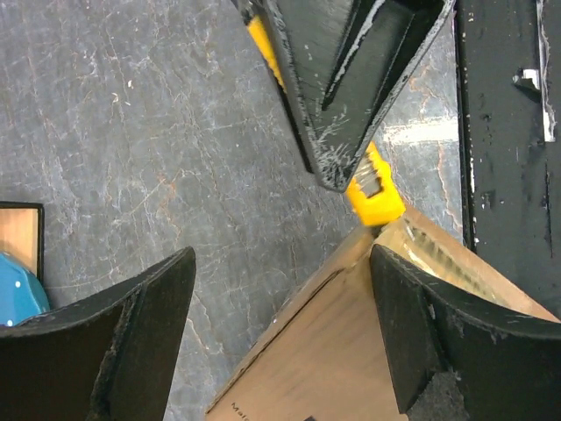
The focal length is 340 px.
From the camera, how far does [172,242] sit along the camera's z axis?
0.38 meters

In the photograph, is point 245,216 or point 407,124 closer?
point 407,124

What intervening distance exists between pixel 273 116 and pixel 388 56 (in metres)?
0.23

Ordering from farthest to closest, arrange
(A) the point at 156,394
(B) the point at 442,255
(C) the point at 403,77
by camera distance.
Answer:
(B) the point at 442,255 → (C) the point at 403,77 → (A) the point at 156,394

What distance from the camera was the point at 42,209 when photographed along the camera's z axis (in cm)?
42.0

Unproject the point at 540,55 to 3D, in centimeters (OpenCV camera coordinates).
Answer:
(22.6, -13.9, 30.2)

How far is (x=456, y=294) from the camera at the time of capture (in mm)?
94

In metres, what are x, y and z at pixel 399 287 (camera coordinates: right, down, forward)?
(0.037, 0.024, 0.111)

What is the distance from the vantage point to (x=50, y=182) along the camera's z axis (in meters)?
0.42

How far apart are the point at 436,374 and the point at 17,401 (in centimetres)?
8.6

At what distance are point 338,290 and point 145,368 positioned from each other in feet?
0.28

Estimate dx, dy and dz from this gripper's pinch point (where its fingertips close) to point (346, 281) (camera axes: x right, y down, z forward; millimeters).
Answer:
(28, 12, 1)

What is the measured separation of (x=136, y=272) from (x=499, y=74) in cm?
42.2

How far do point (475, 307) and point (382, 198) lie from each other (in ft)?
0.30

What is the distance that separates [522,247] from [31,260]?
0.53 meters

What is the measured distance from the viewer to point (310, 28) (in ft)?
0.40

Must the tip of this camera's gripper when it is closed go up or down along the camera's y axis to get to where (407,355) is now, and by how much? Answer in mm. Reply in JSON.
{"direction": "down", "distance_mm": 25}

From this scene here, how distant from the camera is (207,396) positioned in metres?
0.37

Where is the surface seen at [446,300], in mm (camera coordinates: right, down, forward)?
(41, 23, 88)

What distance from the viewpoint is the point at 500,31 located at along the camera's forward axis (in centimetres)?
31.1

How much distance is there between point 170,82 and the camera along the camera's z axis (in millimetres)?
387

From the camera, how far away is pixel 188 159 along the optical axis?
38.0 centimetres

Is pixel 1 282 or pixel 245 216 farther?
pixel 1 282

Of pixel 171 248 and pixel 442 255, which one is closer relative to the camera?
pixel 442 255

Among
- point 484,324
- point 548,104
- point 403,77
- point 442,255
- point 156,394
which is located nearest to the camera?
point 484,324

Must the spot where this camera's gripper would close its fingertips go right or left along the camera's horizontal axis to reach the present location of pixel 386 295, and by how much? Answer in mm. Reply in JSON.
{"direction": "right", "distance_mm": 38}

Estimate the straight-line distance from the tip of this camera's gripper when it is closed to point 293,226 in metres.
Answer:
0.20
